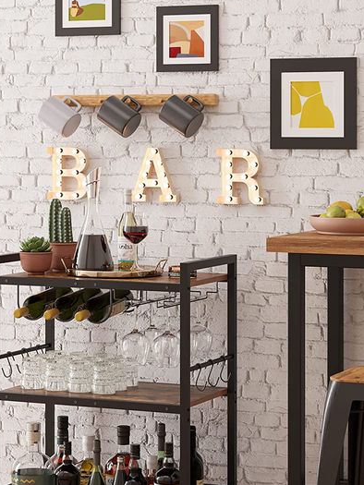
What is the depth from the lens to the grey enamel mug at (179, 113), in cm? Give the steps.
Opposite edges: (164, 101), (201, 126)
True size across the view ~ 14.7 cm
Size in pixels = sqrt((201 - 164)**2 + (126 - 101)**2) = 45 px
Focal length ~ 1240 px
Distance from the camera = focal length * true size / size in pixels = 1240 * 14.7 / 45 = 405.1 cm
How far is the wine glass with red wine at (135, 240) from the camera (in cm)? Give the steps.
Opposite edges: (134, 224), (134, 269)
True size across the view ~ 14.1 cm
Size in pixels = 269 - 224 = 45 px
Distance from the camera = focal length * true size / size in pixels = 1240 * 14.1 / 45 = 388.5 cm
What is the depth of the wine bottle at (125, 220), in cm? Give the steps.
Opposite edges: (127, 189), (126, 270)
True size across the view ~ 26.1 cm
Size in pixels = sqrt((127 - 126)**2 + (270 - 189)**2) = 81 px
Distance from the camera = focal length * true size / size in pixels = 1240 * 26.1 / 81 = 399.6 cm
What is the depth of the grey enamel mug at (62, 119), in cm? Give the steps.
Opposite edges: (38, 116), (81, 116)
True size across the view ~ 14.5 cm
Size in pixels = 81 - 38 = 43 px
Distance from the camera = focal length * true size / size in pixels = 1240 * 14.5 / 43 = 418.1 cm
